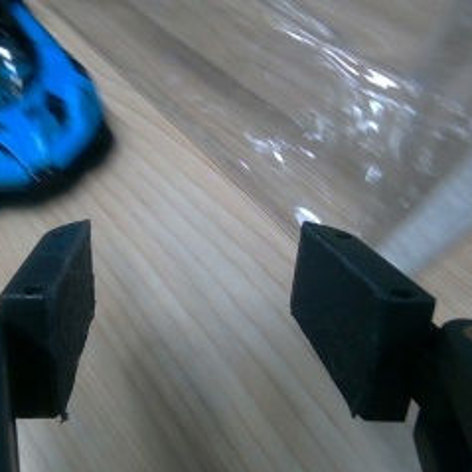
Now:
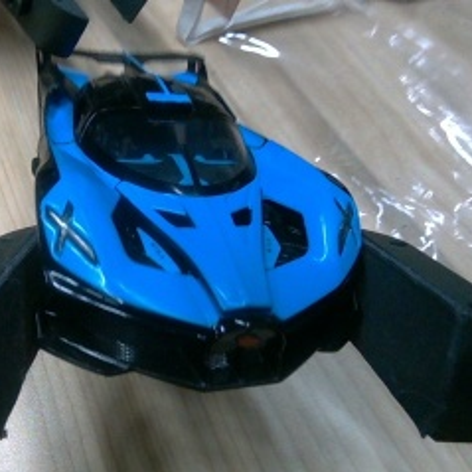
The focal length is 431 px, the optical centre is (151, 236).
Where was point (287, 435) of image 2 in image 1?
[143, 257]
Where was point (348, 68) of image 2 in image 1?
out of view
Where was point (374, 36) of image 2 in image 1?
out of view
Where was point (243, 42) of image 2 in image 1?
out of view
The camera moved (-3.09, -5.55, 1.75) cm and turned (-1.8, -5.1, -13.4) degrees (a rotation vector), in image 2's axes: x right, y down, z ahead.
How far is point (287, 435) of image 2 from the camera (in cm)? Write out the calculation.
In image 1: (143, 257)
Lens distortion: small
Without the rotation = (143, 257) rotated by (1.8, 5.1, 13.4) degrees = (178, 246)
Shift in y = 246 - 435 = -189 px
Pixels from centre = 246 - 236 = 10 px
Depth = (focal length × move down - pixels from centre × move ahead) / shift = (431 × (-5.55) - 10 × 1.75) / (-189) = (-2392.05 - 17.5) / (-189) = -2409.55 / (-189) = 12.7 cm
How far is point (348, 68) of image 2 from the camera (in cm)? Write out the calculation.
In image 1: out of view, so can't triangulate
Estimated depth ≈ 22.1 cm
